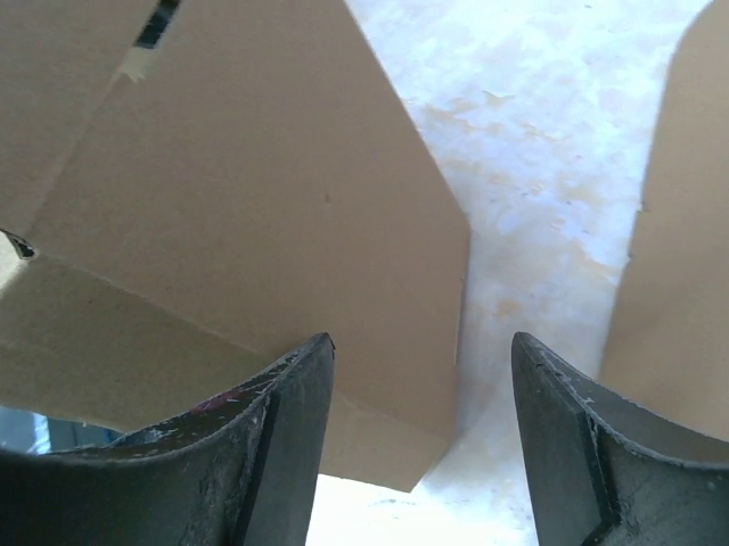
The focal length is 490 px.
Estimate how much forward motion is left before the fingertips draw level with the cardboard at pixel 212,179. Give it in cm. Answer in a sentence.

The fingertips would come level with the cardboard at pixel 212,179 after a forward move of 1.8 cm.

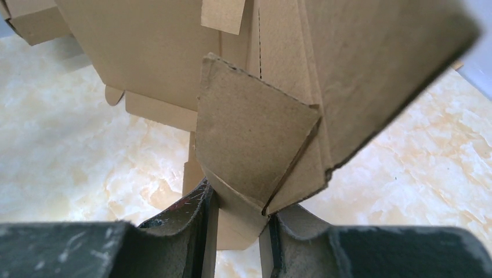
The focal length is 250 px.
Estimate how much forward motion is left before the fingertips draw level with the cardboard at pixel 33,17. Give it in cm. Answer in a sentence.

The fingertips would come level with the cardboard at pixel 33,17 after a forward move of 19.0 cm.

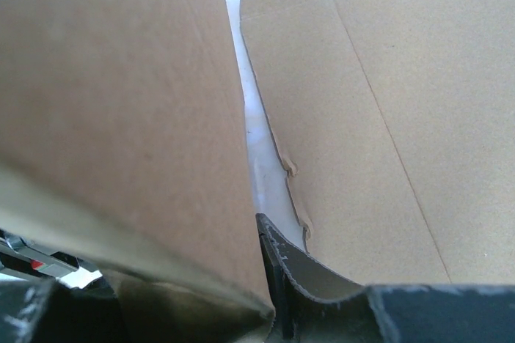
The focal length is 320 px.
Estimate how much forward motion is left before the fingertips draw level with the cardboard at pixel 403,82. Give it in cm. Answer in a sentence.

The fingertips would come level with the cardboard at pixel 403,82 after a forward move of 7.0 cm.

